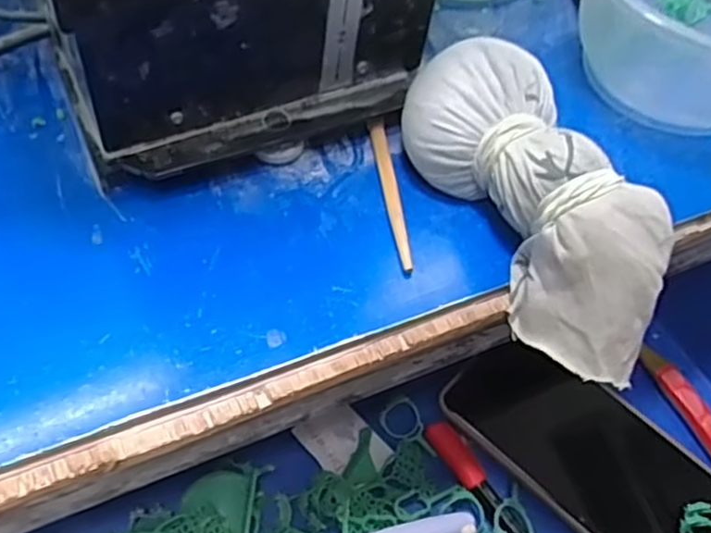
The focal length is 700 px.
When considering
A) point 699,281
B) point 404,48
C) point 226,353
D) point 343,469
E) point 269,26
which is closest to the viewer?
point 226,353

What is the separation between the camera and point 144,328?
0.266m

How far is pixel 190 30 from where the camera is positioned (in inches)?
10.85

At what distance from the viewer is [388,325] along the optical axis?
0.916ft

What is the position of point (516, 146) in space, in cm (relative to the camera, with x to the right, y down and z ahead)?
(5.8, -4.2, 28.8)

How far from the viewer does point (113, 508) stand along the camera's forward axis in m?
0.337

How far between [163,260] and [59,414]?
7.7cm

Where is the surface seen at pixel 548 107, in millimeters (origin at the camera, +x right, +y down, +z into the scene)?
(76, -60, 313)

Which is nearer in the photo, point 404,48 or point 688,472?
point 404,48

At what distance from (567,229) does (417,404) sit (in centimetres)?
15.7

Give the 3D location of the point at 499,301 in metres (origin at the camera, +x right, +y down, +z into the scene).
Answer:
(0.056, 0.017, 0.295)

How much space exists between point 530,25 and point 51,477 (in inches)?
12.65

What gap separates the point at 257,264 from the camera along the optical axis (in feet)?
0.951

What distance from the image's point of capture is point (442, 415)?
39.2 cm

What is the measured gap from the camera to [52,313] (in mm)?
267

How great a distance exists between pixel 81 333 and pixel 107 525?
0.129 m

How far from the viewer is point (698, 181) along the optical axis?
13.61 inches

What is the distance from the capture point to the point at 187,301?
27.5cm

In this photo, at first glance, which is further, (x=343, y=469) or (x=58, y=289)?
(x=343, y=469)

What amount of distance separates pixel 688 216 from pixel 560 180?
94mm

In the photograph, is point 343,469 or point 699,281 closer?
point 343,469

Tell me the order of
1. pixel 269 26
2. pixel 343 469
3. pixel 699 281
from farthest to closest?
pixel 699 281 > pixel 343 469 > pixel 269 26

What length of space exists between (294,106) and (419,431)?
0.184 meters
